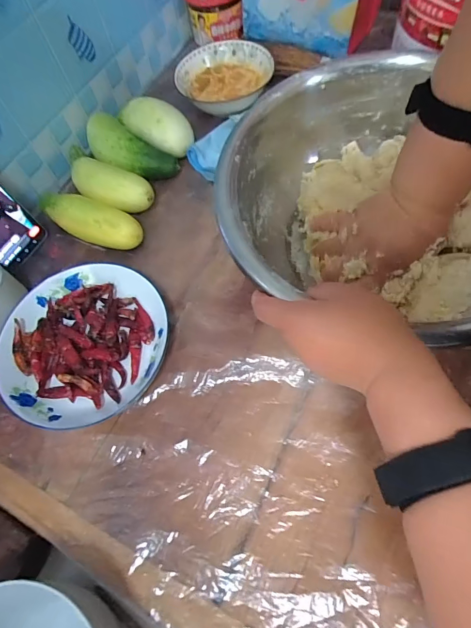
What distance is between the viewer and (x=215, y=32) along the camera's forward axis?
580mm

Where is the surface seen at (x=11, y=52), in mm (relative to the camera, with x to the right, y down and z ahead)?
(-246, -288, 409)

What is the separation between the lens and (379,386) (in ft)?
0.768

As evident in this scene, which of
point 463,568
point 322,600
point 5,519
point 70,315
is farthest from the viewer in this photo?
point 70,315

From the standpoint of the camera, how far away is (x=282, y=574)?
31.1 centimetres

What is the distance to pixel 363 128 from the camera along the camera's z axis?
1.478 ft

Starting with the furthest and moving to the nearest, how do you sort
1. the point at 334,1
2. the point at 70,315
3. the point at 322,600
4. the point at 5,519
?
the point at 334,1
the point at 70,315
the point at 5,519
the point at 322,600

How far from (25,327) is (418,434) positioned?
39.3 cm

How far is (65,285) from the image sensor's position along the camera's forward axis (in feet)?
1.406

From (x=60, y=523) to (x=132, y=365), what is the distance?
0.508 feet

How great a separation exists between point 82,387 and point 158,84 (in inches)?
18.74

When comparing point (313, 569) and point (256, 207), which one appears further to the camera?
point (256, 207)

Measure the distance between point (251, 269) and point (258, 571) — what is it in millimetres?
255

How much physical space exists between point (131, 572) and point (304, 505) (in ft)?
0.520

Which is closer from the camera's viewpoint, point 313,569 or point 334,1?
point 313,569

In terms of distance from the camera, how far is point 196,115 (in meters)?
0.545

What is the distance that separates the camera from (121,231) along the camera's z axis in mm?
436

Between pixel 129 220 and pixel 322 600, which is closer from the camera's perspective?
pixel 322 600

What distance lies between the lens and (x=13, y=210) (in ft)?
1.449

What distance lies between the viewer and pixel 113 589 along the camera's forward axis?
31.3cm

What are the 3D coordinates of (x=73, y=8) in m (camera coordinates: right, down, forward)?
(-0.191, -0.361, 0.439)

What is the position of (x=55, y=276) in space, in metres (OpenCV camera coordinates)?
(-0.203, -0.042, 0.421)

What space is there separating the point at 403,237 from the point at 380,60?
0.697 ft
